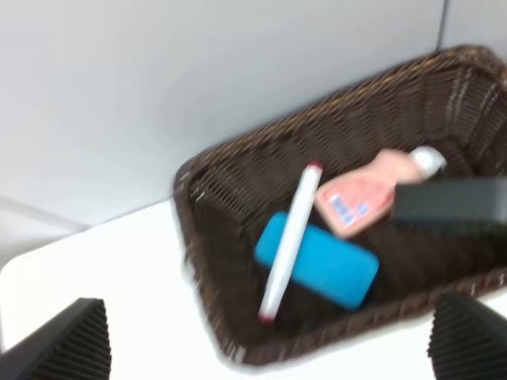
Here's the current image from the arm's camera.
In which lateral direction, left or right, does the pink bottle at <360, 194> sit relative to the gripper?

Hmm, right.

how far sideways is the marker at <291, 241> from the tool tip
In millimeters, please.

Maybe 27 millimeters right.

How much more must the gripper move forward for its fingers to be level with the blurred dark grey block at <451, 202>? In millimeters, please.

Approximately 223 millimeters.

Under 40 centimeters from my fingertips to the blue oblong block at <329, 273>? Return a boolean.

true

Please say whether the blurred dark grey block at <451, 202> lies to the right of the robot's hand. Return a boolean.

true

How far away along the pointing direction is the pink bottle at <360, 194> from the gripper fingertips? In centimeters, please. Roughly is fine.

Around 29 centimeters to go.

